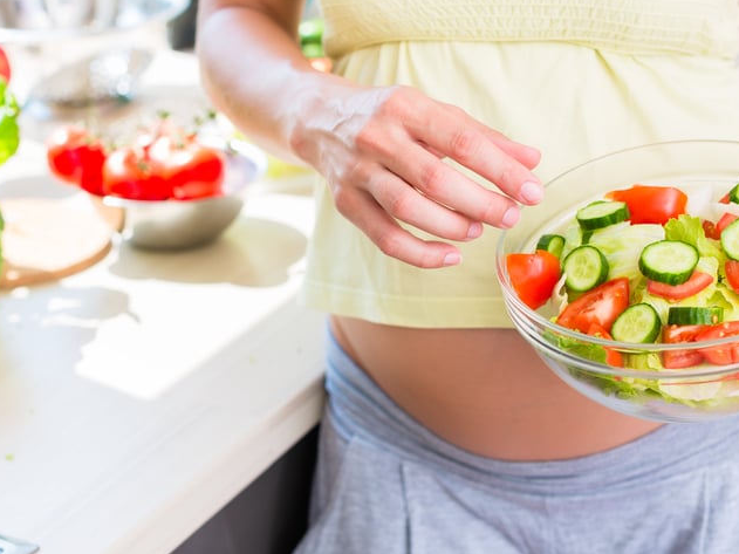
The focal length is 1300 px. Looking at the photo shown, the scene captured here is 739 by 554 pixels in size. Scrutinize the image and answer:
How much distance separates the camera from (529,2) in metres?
1.02

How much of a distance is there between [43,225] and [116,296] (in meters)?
0.17

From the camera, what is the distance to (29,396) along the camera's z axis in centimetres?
118

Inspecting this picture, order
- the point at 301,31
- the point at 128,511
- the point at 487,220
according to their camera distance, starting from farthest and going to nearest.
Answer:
the point at 301,31, the point at 128,511, the point at 487,220

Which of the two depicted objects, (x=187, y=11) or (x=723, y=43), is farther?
(x=187, y=11)

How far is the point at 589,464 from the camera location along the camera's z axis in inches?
43.4

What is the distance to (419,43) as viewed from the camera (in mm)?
1058

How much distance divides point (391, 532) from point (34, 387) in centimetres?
36

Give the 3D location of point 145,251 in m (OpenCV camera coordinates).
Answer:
(-0.25, -0.03, 1.45)

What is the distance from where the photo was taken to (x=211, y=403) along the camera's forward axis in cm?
117

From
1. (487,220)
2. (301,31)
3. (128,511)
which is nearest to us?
(487,220)

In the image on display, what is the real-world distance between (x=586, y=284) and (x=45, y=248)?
0.73 metres

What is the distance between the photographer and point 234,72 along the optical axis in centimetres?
111

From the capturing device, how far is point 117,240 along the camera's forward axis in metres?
1.48

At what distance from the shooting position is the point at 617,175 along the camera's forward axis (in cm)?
103

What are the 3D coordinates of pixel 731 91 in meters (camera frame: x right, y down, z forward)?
(0.30, -0.15, 1.09)

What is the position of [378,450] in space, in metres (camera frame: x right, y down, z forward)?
(0.01, 0.16, 1.17)

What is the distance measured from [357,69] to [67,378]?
40cm

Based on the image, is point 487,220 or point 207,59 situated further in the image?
point 207,59

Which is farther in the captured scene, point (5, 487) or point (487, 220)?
point (5, 487)

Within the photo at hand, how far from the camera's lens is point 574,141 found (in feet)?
3.40

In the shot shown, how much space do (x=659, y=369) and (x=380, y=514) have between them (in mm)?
408

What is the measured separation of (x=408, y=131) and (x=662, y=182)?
28 centimetres
